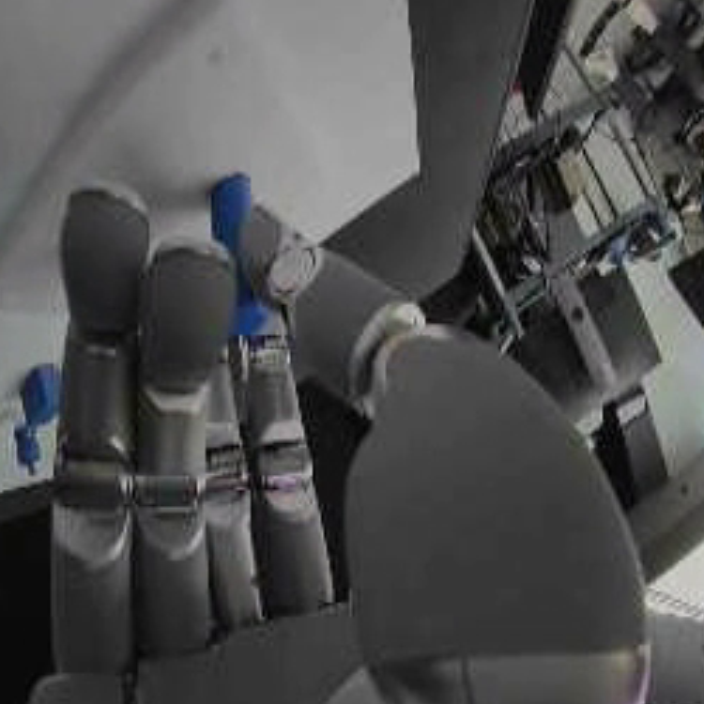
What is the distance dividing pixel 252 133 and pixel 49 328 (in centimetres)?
11.1

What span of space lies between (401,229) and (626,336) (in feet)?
3.915

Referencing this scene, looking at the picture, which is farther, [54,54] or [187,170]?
[187,170]

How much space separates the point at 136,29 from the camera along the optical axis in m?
0.071

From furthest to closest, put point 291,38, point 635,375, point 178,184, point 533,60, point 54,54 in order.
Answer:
1. point 635,375
2. point 533,60
3. point 178,184
4. point 291,38
5. point 54,54

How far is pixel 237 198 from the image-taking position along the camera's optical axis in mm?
129

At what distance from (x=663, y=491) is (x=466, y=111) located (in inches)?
156.02

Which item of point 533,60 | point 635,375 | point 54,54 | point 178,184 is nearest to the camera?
point 54,54

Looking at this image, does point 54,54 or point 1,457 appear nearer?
point 54,54

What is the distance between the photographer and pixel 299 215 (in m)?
0.198

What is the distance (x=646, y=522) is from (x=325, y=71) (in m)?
3.748

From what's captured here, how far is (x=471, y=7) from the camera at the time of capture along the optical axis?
5.13 inches

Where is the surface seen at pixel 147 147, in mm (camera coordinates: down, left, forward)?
(-53, 63, 102)

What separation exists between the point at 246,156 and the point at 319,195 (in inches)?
2.43

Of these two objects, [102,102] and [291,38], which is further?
[291,38]

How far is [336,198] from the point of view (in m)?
0.206

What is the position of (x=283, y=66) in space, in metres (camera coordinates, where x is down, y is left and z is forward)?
(-0.076, 0.022, 0.111)

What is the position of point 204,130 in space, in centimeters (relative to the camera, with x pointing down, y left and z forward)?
(-6.0, 4.8, 11.3)

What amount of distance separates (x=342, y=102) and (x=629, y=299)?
1.368 meters

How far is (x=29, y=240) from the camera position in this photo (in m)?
0.095

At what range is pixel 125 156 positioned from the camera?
9.9 cm

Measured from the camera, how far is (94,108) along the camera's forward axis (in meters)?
0.079

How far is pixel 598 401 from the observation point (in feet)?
3.692
